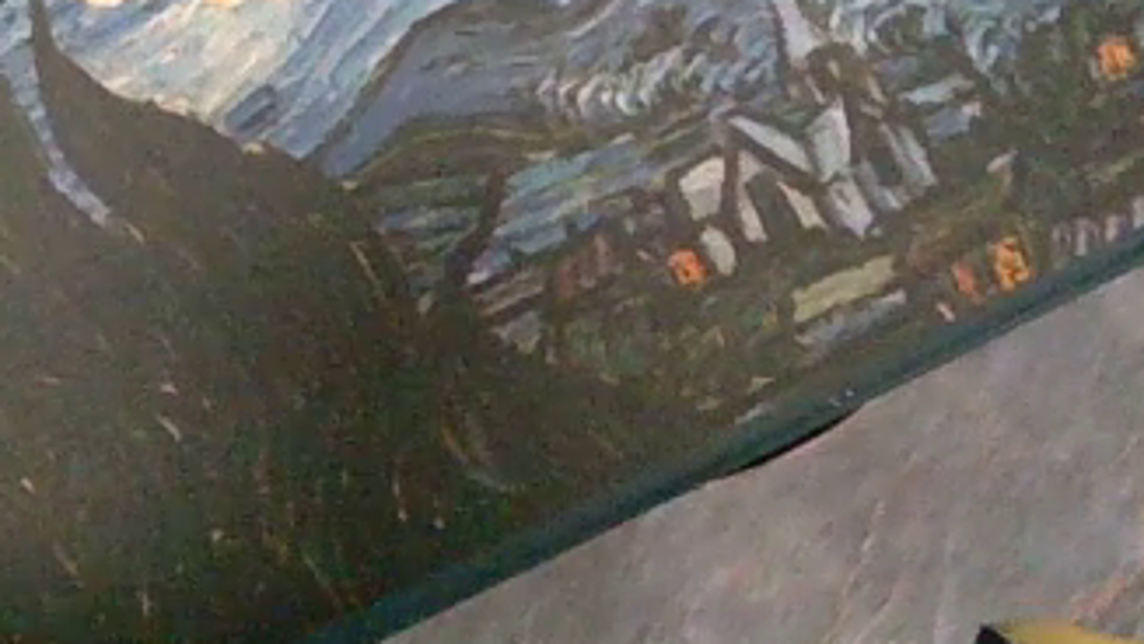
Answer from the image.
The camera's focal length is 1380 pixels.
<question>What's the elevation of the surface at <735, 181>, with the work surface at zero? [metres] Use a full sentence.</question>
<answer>Measured up from the work surface, the surface at <735, 181> is at 0.075m.</answer>
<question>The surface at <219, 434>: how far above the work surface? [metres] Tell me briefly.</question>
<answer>The surface at <219, 434> is 0.075m above the work surface.</answer>
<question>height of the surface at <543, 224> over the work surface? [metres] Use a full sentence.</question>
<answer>Measured up from the work surface, the surface at <543, 224> is at 0.075m.</answer>
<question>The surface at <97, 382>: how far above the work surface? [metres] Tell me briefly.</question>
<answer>The surface at <97, 382> is 0.075m above the work surface.</answer>
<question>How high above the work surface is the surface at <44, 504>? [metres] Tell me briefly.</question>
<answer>The surface at <44, 504> is 0.074m above the work surface.</answer>
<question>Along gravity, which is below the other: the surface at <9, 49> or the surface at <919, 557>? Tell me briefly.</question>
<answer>The one that's lower is the surface at <919, 557>.</answer>
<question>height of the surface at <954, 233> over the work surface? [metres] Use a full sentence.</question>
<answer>Relative to the work surface, the height of the surface at <954, 233> is 0.075m.</answer>
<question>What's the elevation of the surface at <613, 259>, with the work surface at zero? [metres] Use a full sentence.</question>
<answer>Measured up from the work surface, the surface at <613, 259> is at 0.075m.</answer>
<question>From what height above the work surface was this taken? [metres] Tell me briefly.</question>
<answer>The camera is 0.173m above the work surface.</answer>
